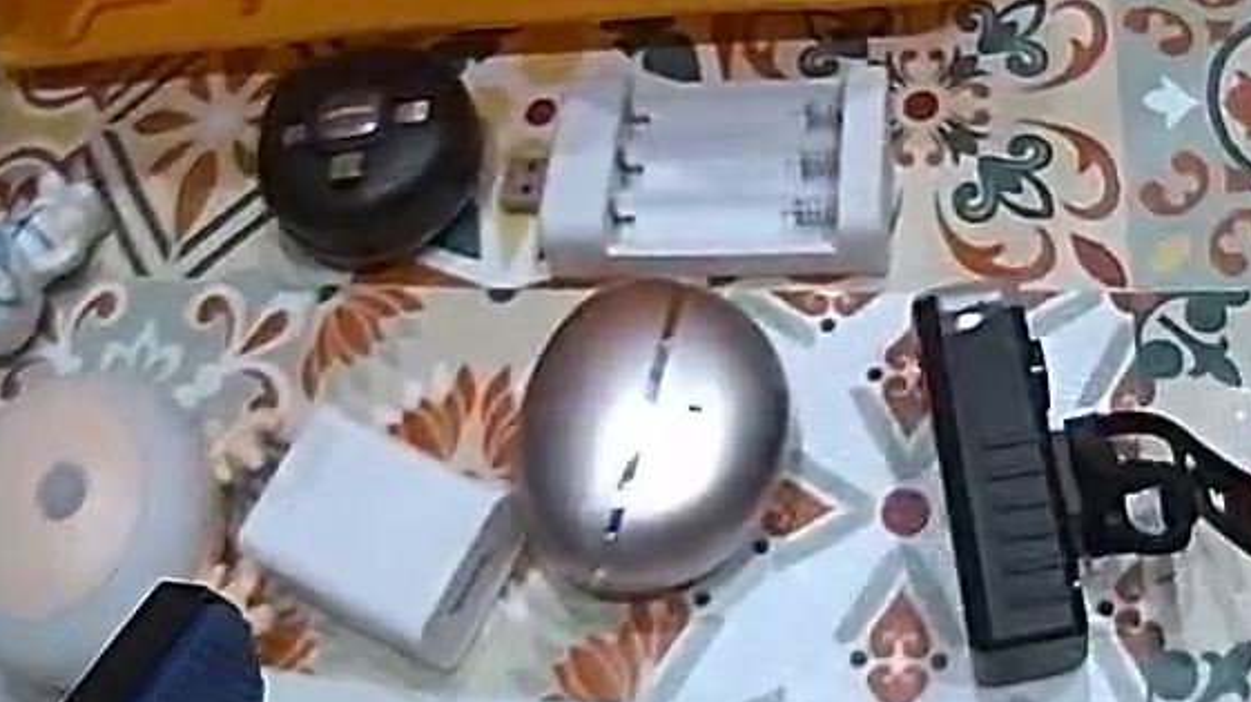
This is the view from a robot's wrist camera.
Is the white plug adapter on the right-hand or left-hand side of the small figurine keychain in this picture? right
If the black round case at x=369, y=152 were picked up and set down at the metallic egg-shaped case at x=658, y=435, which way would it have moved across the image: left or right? right
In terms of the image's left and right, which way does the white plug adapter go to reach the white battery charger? right
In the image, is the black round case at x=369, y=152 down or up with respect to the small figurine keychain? up
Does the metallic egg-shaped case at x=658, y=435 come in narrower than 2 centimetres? nope
